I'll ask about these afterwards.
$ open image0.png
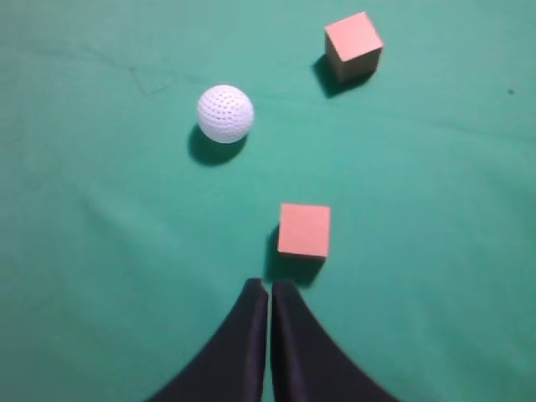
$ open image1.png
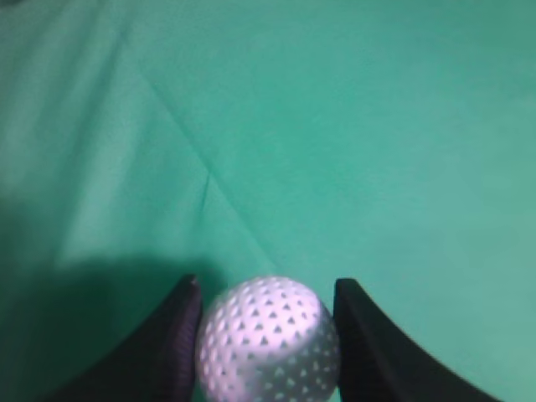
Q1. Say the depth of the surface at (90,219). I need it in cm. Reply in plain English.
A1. Approximately 26.2 cm.

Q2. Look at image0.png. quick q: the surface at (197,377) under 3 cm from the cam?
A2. Nope.

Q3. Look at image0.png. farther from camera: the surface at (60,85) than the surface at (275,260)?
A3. Yep.

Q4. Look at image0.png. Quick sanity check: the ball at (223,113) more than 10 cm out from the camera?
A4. Yep.

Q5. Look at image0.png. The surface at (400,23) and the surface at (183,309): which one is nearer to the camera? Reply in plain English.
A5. The closer one is the surface at (183,309).

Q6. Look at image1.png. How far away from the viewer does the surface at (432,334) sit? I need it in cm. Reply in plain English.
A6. Roughly 19.0 cm.

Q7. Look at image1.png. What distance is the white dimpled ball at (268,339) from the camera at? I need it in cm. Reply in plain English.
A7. Estimated at 9.7 cm.

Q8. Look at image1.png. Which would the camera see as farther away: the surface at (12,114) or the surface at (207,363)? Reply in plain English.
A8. It's the surface at (12,114).

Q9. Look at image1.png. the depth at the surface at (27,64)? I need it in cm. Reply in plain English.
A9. Somewhere near 33.3 cm.

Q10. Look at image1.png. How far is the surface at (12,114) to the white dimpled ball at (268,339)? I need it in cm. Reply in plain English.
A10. approx 29.8 cm

